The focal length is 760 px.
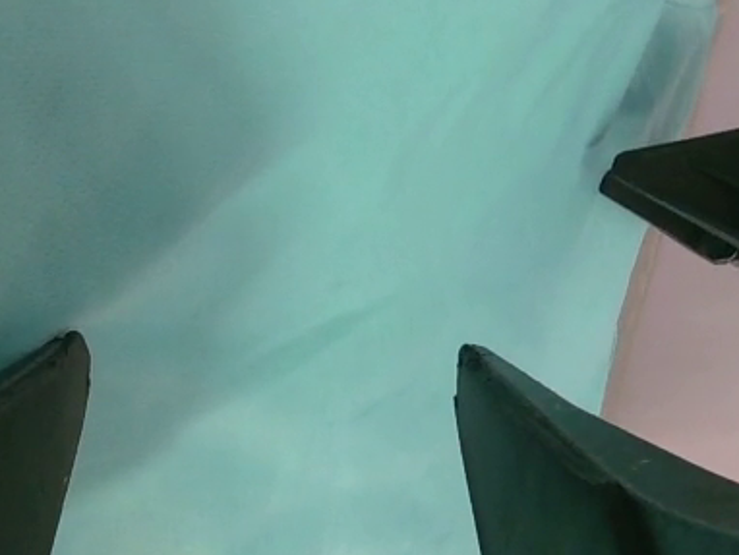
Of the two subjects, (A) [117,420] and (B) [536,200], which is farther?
(B) [536,200]

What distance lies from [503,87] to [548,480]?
0.219 metres

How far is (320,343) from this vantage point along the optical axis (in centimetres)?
23.8

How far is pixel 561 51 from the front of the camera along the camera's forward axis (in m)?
0.330

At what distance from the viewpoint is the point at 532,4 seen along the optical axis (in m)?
0.284

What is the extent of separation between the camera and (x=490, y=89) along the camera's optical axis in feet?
0.923

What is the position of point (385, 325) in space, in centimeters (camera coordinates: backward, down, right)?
(-27.5, 1.7, 0.5)

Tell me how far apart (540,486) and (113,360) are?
0.317ft

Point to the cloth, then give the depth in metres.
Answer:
(225, 89), 0.162 metres

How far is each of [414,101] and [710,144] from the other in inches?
8.50

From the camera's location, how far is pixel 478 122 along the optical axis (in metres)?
0.285

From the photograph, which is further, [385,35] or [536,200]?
[536,200]

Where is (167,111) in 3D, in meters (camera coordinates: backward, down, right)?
(-0.149, -0.034, -0.041)

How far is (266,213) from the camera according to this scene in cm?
18.9

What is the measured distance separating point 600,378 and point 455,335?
365 millimetres

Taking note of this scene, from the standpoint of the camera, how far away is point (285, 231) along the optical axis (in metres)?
0.198

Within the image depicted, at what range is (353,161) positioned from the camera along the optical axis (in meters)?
0.217
